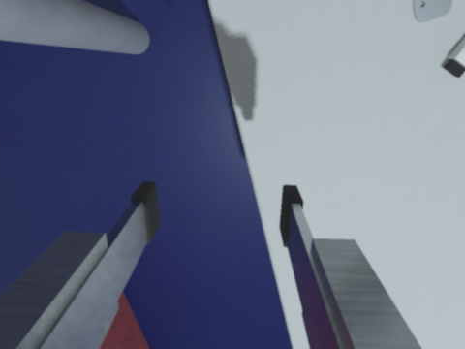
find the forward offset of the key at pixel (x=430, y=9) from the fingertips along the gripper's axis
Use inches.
I'd say 4.6in.
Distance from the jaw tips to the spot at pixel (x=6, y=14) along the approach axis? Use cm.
The spot at pixel (x=6, y=14): 27.2cm.
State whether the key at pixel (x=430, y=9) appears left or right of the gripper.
Easy: right.
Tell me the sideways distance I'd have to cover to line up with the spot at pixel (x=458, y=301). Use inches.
I'd say 9.6in right.
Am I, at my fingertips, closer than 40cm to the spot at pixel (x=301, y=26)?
yes
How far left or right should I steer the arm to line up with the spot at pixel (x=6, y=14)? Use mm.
Just about 285mm left.
